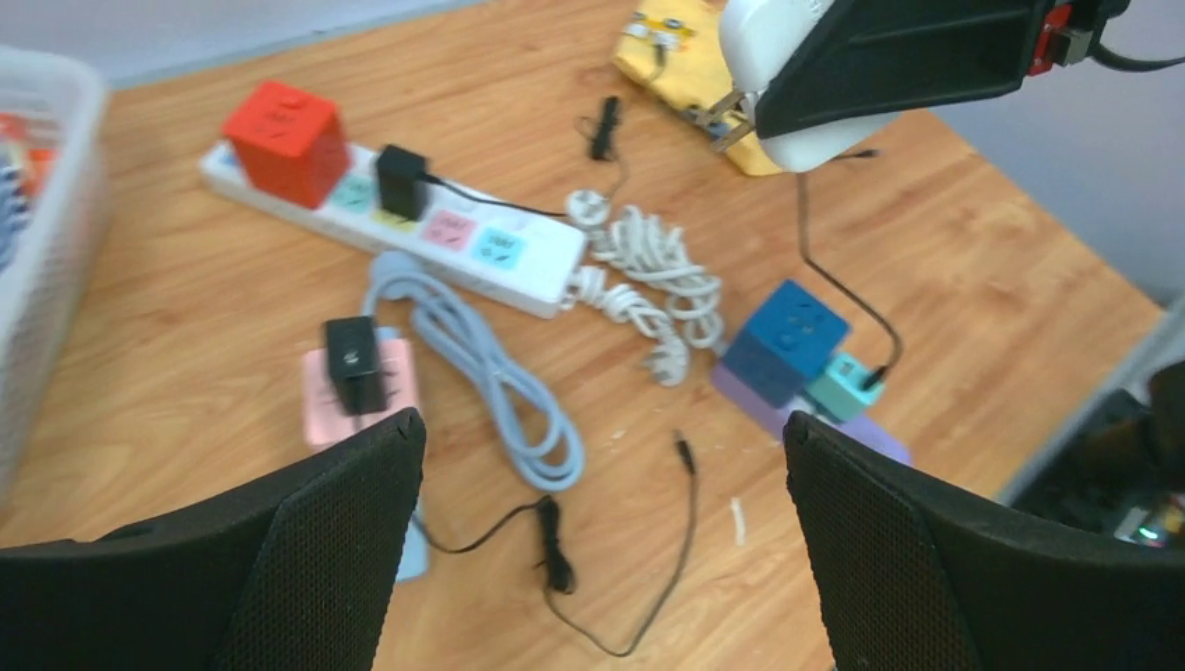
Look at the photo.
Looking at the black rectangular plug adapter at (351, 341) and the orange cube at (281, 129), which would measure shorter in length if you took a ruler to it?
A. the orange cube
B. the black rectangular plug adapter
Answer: B
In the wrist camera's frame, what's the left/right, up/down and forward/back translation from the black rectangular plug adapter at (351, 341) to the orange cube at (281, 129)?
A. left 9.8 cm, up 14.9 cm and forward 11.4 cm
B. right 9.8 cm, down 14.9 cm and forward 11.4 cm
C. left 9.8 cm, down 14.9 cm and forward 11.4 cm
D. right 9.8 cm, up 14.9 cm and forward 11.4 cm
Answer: A
